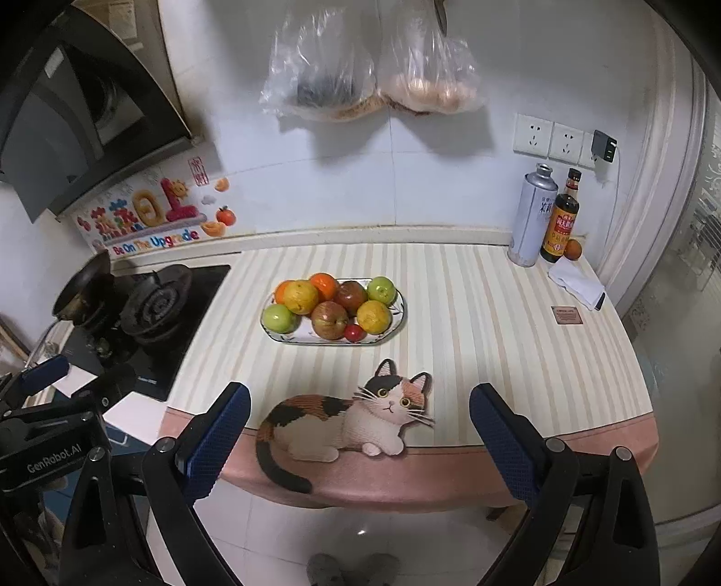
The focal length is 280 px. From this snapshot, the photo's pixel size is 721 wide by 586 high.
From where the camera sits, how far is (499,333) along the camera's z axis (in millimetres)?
475

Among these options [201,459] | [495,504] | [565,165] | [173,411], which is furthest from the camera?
[565,165]

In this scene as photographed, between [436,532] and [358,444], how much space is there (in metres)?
0.83

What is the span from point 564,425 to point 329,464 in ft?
1.25

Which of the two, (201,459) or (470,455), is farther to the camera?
(470,455)

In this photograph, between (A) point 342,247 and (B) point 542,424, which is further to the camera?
(A) point 342,247

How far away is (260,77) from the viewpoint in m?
0.41

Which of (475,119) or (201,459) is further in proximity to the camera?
(475,119)

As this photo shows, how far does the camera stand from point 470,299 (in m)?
0.54

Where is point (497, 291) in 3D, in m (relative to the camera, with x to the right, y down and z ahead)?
(0.290, -0.006, 0.546)

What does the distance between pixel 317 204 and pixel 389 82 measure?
339 millimetres

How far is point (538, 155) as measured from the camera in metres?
0.47

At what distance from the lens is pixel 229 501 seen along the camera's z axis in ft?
2.85

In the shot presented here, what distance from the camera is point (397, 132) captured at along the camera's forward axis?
0.49m

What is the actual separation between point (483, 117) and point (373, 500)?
2.261 feet

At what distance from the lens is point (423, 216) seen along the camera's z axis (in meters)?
0.64

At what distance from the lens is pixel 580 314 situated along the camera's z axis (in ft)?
1.55

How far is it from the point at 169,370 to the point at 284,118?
1.899 ft

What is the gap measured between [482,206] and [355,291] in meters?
0.37

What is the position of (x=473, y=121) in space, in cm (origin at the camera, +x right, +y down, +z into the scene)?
(22.3, -34.5, 44.9)

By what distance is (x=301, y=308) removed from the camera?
0.47m

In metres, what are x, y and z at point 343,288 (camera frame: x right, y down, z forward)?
(-0.030, -0.009, 0.507)

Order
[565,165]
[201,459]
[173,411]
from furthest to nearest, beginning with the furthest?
[565,165] > [173,411] > [201,459]
